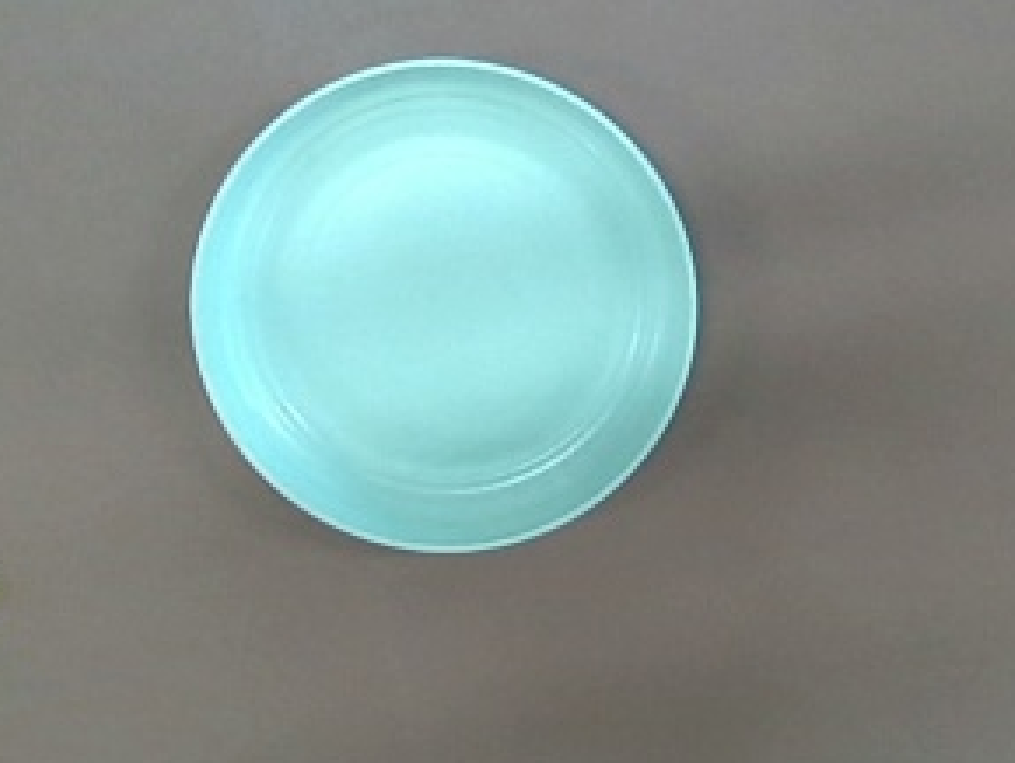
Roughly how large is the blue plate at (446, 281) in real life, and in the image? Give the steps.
True span ~ 19.7 cm
Opposite edges: (194, 306), (694, 306)
Apparent span = 694 - 194 = 500 px
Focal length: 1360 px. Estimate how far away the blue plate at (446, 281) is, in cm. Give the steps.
Distance from the camera = focal length * true span / apparent span = 1360 * 19.7 / 500 = 53.6 cm
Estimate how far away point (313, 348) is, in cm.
55.6
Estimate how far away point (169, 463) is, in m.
0.57
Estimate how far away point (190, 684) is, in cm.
59.6
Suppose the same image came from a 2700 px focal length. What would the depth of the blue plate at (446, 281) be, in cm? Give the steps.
Distance from the camera = focal length * true span / apparent span = 2700 * 19.7 / 500 = 106.4 cm
